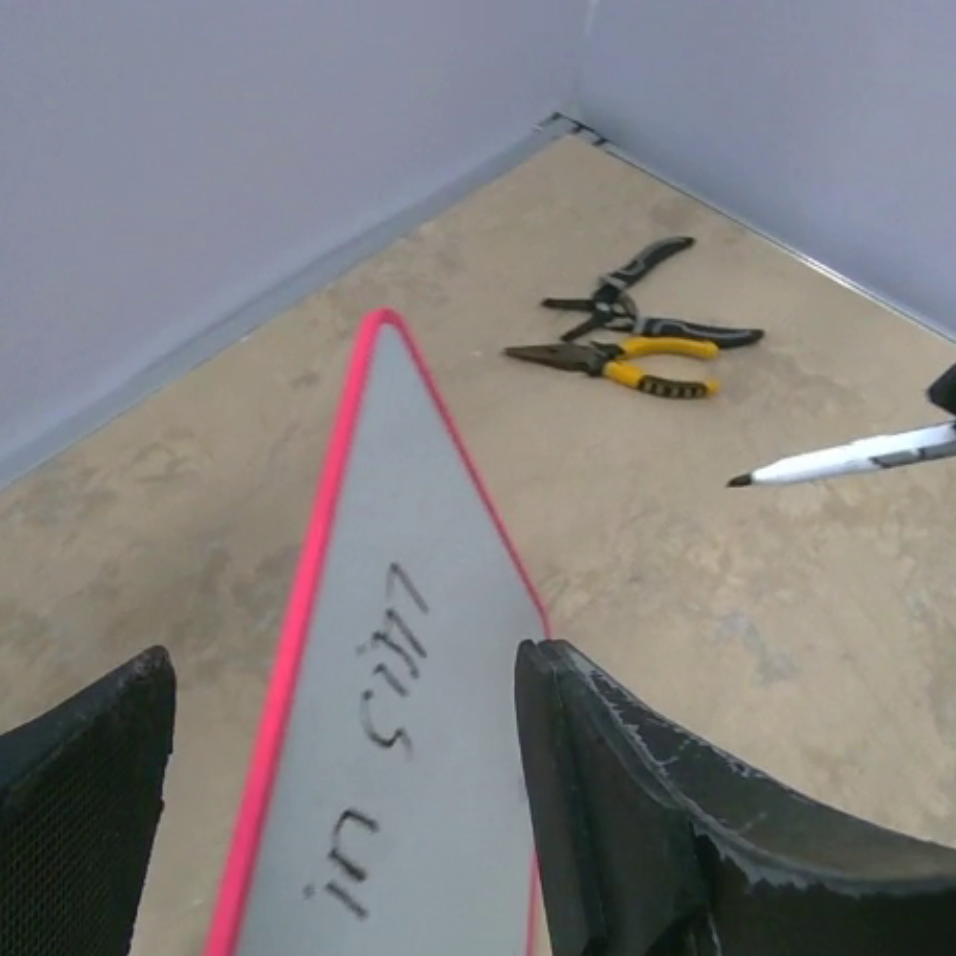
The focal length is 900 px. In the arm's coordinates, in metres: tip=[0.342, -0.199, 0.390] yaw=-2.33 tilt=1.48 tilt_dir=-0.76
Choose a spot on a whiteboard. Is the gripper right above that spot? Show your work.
Whiteboard: pixel (378, 879)
Going straight down, the gripper lands at: (382, 908)
Offset right in the picture ≈ -0.002 m
Offset up in the picture ≈ 0.008 m
Picture right, in the arm's axes = (cos(yaw), sin(yaw)) = (cos(-2.33), sin(-2.33)) = (-0.688, -0.725)
Picture up, in the arm's axes = (-sin(yaw), cos(yaw)) = (0.725, -0.688)
Move = offset right · picture right + offset up · picture up = -0.002 · (-0.688, -0.725) + 0.008 · (0.725, -0.688) = (0.007, -0.004) m
Goal = tip + move = (0.342, -0.199) + (0.007, -0.004) = (0.349, -0.203) m
Distance to move = √(0.007² + (-0.004)²) = 0.008 m
Lined up (within 0.02 m)? 0.008 < 0.02, so yes
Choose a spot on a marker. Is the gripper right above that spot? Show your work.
Marker: pixel (917, 446)
Going straight down, the gripper lands at: (382, 908)
Offset right in the picture ≈ 0.154 m
Offset up in the picture ≈ 0.095 m
Picture right, in the arm's axes = (cos(yaw), sin(yaw)) = (cos(-2.33), sin(-2.33)) = (-0.688, -0.725)
Picture up, in the arm's axes = (-sin(yaw), cos(yaw)) = (0.725, -0.688)
Move = offset right · picture right + offset up · picture up = 0.154 · (-0.688, -0.725) + 0.095 · (0.725, -0.688) = (-0.037, -0.177) m
Goal = tip + move = (0.342, -0.199) + (-0.037, -0.177) = (0.305, -0.376) m
Distance to move = √((-0.037)² + (-0.177)²) = 0.181 m
Lined up (within 0.02 m)? 0.181 ≥ 0.02, so no
